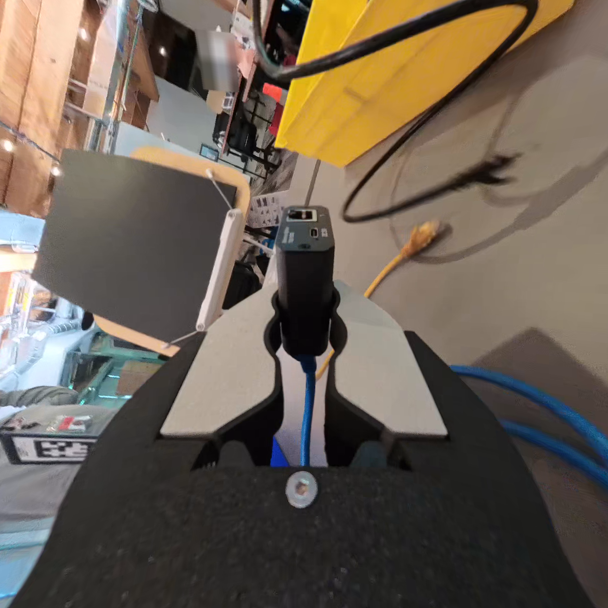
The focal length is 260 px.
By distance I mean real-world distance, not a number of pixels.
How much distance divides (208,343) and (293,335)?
0.115 feet

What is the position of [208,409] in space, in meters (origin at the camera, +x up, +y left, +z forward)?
(-0.027, 0.024, 0.067)

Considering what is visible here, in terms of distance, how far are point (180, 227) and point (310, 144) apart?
0.833ft

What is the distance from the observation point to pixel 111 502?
5.1 centimetres

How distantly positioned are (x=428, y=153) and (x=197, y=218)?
0.352 m

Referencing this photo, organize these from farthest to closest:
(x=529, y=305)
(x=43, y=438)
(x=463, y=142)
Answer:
(x=43, y=438)
(x=463, y=142)
(x=529, y=305)

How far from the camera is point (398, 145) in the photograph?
10.76 inches

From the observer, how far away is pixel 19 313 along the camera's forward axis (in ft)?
13.018

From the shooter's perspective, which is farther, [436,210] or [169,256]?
[169,256]

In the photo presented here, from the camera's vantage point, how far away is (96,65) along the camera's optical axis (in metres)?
4.109

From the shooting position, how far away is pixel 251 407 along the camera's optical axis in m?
0.068

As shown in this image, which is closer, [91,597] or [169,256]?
[91,597]

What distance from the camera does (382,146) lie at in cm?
31.8

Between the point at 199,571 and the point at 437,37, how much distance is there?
0.283 metres

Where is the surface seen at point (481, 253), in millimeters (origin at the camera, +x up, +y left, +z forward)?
(33, -118, 174)

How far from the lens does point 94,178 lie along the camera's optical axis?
501 mm

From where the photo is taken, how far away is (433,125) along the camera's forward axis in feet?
0.806

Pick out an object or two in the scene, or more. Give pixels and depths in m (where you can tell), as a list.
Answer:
- blue ethernet cord [306,407]
- orange ethernet cord [419,240]
- small black switch [305,260]: 0.091 m
